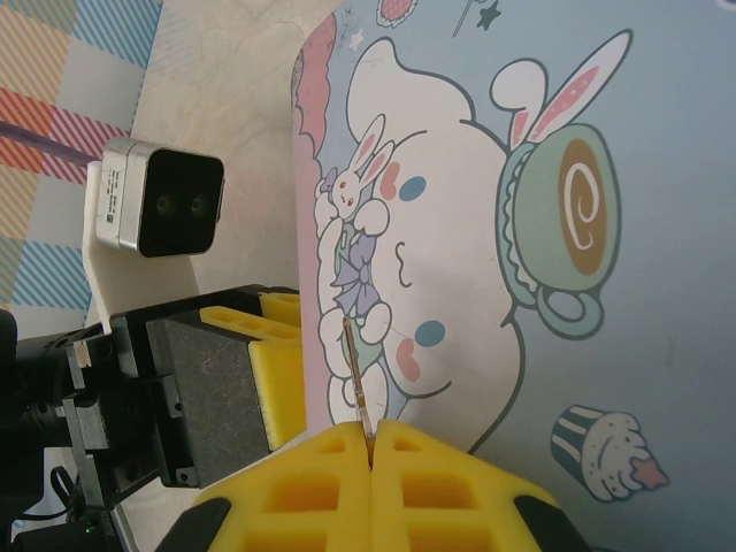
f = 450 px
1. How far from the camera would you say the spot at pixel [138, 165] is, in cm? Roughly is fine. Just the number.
16
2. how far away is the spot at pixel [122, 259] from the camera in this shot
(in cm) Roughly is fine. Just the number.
18
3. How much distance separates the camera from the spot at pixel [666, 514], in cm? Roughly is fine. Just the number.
6
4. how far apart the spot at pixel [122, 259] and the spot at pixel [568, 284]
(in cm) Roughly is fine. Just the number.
17
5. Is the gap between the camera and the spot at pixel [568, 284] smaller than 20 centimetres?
yes
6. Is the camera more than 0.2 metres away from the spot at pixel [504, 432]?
no
